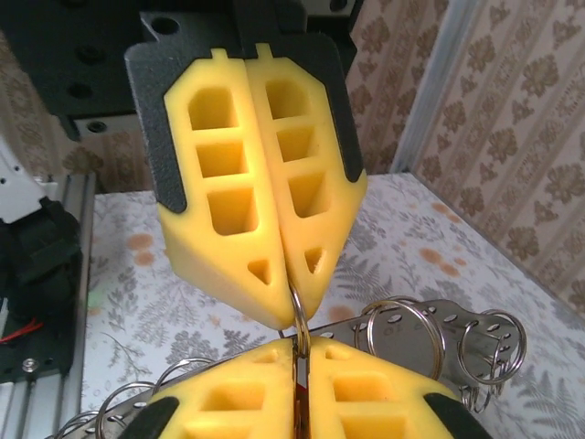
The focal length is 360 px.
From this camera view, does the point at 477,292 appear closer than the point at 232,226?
No

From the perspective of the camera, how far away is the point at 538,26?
2.038 feet

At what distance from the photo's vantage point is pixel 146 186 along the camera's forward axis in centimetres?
73.9

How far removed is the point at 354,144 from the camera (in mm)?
91

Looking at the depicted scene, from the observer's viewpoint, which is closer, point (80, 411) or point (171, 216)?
point (171, 216)

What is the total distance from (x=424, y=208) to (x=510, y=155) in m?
0.19

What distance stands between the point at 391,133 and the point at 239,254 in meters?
0.89

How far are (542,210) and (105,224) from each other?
766mm

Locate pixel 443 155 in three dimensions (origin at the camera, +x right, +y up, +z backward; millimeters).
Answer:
(357, 152, -853)

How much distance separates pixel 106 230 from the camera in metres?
0.57

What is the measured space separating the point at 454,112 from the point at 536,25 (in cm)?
21.8

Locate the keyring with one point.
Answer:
[298, 312]

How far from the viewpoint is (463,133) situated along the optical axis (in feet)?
2.59

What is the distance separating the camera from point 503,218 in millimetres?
724

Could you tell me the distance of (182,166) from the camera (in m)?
0.08

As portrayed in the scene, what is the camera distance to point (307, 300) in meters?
0.08

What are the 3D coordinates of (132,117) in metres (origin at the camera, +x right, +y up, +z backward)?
(-0.056, 0.035, -0.122)

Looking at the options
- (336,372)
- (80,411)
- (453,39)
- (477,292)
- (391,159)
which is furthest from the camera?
(391,159)
